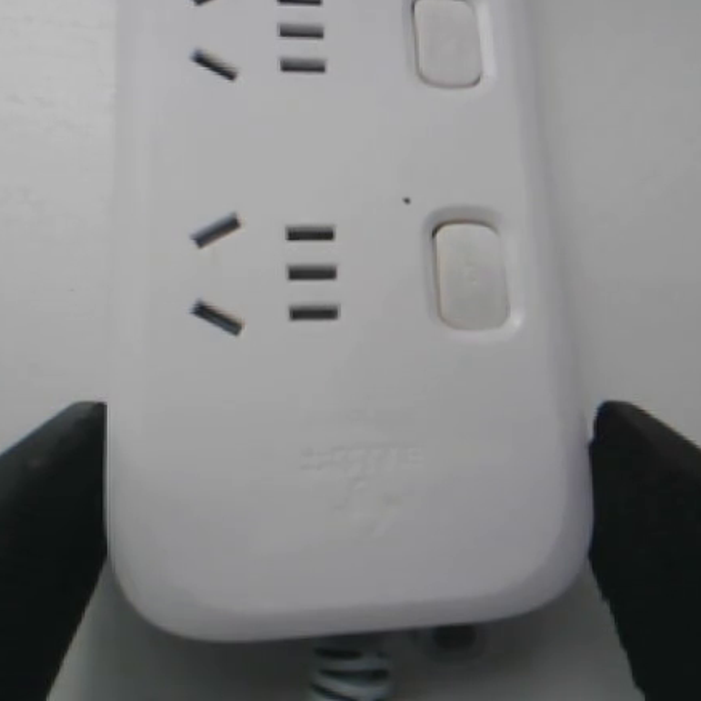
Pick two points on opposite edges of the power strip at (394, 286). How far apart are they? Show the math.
Physical size ≈ 7.0 cm
Opposite edges: (116, 286), (557, 286)
Apparent size = 557 − 116 = 441 px
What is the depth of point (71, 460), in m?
0.103
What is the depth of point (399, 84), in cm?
13.3
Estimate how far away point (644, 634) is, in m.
0.104
